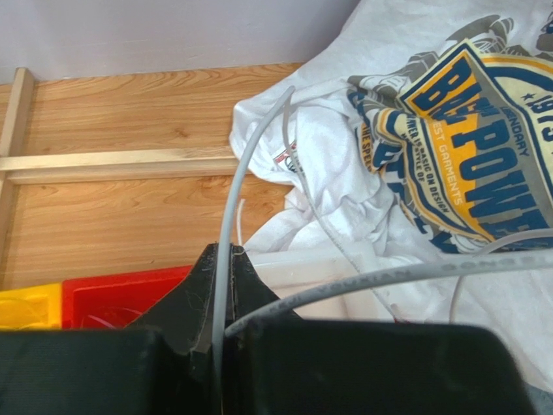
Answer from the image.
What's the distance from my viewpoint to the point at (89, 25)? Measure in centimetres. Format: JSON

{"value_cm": 41.2}

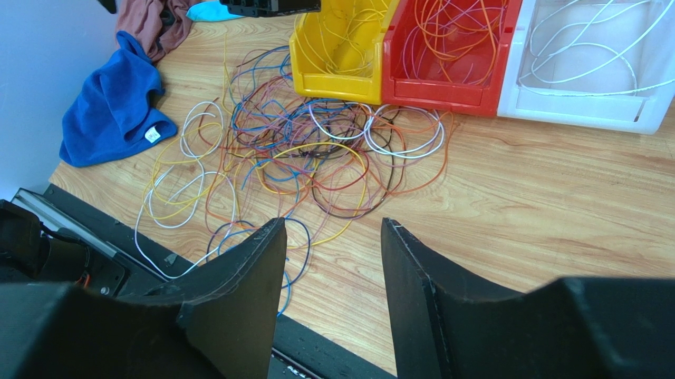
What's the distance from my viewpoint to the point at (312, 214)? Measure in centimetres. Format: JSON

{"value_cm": 39.7}

